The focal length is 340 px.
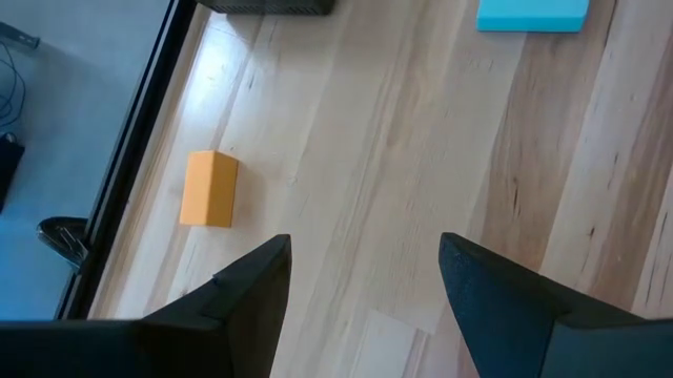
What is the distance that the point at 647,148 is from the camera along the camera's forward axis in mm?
185

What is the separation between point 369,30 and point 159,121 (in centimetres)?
23.1

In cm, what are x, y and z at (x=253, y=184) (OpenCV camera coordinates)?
(-7.2, -0.7, 28.7)

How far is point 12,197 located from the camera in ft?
7.30

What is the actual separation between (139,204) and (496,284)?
0.35m

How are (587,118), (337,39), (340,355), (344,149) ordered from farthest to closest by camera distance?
(337,39), (344,149), (340,355), (587,118)

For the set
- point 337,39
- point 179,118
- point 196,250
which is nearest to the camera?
point 337,39

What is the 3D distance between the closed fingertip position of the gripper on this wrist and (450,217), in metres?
0.13

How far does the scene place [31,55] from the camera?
2.45m

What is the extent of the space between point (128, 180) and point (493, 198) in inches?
13.42

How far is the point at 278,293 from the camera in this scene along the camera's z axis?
0.09 metres

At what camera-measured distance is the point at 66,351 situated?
35 millimetres

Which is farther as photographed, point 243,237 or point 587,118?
point 243,237

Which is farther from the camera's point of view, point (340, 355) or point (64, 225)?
point (64, 225)

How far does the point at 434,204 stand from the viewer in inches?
8.86

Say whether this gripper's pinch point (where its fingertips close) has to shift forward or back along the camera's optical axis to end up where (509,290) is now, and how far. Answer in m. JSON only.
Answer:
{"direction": "back", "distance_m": 0.039}

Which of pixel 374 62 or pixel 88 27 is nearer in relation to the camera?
pixel 374 62

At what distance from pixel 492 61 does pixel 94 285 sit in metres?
0.41

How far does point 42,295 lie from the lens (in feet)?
6.18

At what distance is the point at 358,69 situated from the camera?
26.6cm

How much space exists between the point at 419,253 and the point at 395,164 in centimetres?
6.4

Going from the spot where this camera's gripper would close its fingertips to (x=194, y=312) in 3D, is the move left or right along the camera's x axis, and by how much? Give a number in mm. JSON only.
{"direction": "left", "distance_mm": 35}

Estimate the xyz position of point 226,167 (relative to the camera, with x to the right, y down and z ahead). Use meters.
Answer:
(-0.094, -0.021, 0.284)

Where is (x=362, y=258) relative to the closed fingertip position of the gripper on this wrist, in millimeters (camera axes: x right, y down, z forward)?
(6, 28, 129)

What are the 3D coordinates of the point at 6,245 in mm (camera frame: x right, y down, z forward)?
(-2095, 334, 2126)

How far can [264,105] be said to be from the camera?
11.71 inches

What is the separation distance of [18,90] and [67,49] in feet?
1.84
